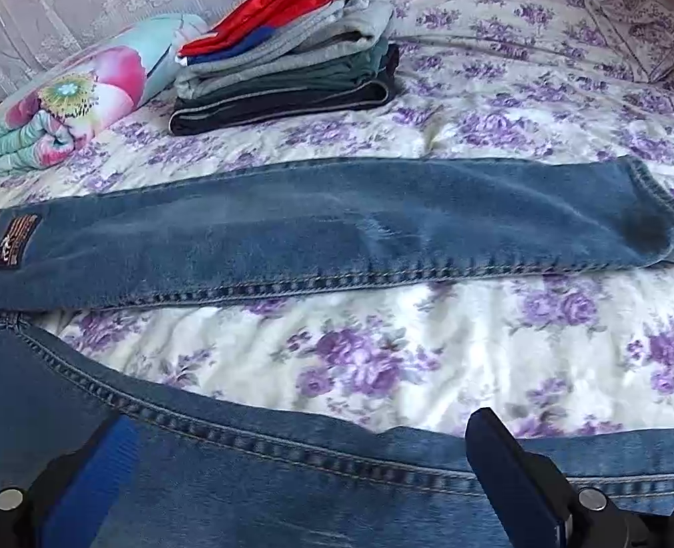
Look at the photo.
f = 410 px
> Is the spot at column 317, row 84 further away from the camera than the spot at column 294, row 296?
yes
> depth of the spot at column 209, row 524
~4.5 inches
> What's the 3D distance the spot at column 147, row 431 to the spot at column 317, row 84?
~14.6 inches
> Check: the spot at column 494, row 312 nearer than 6 inches to camera?
no
> Of the spot at column 211, row 192 and the spot at column 147, row 431, which lies nearer to the camera?
the spot at column 147, row 431
